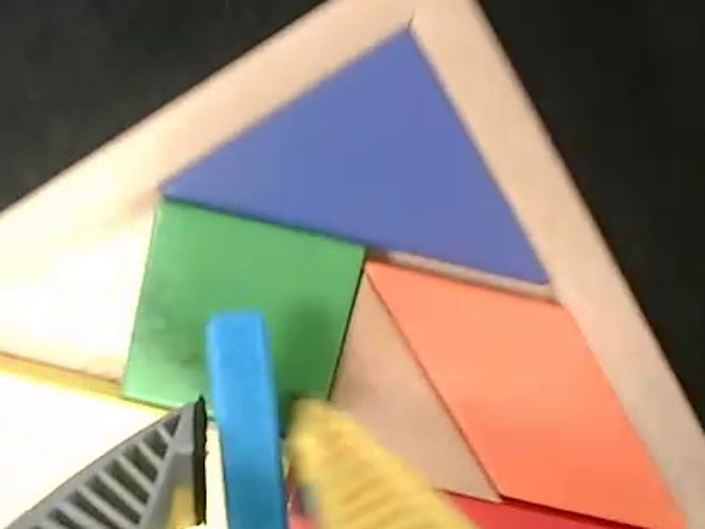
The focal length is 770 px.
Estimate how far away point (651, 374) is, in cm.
13.4
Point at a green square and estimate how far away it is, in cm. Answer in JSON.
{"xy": [231, 261], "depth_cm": 13.0}
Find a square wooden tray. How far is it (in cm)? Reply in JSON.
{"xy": [523, 166], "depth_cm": 12.8}
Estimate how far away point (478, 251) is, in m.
0.130
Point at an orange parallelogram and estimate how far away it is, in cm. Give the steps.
Position in the image: (519, 403)
Edge pixels: (462, 437), (595, 356)
Size in the image = sqrt((595 - 462)^2 + (437 - 356)^2) = 156 px
Physical size ≈ 2.7 cm
Depth = focal length * physical size / size in the image = 770 * 2.7 / 156 = 13.3 cm
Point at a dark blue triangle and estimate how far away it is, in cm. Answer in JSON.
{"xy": [376, 166], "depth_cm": 12.8}
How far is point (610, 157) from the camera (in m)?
0.134
